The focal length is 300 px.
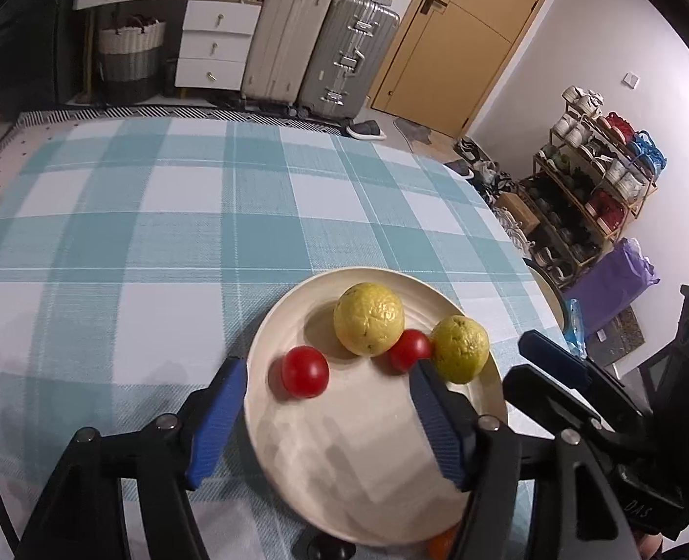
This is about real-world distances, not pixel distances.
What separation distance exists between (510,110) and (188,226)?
3.260 metres

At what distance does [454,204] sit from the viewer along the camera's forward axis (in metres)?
0.509

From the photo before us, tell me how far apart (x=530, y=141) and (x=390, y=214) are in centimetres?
271.3

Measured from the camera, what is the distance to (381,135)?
2.005 m

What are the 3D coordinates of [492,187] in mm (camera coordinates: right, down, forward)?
(1217, -750, 2167)

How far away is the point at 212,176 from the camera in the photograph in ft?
1.061

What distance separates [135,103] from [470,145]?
113.66 inches

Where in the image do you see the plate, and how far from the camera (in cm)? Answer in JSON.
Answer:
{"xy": [366, 490], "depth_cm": 18.4}

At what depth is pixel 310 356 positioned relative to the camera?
0.666ft

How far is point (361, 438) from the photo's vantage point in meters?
0.209

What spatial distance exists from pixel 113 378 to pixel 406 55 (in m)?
3.032

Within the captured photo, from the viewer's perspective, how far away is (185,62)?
4.090ft

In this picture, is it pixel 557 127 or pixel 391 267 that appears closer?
pixel 391 267

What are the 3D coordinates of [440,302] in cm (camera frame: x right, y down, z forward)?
(9.7, 2.3, 29.5)

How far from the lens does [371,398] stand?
0.763 feet

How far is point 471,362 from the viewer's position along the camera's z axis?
23.6cm

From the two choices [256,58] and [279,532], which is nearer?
[279,532]

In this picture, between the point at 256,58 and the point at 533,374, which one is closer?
the point at 533,374
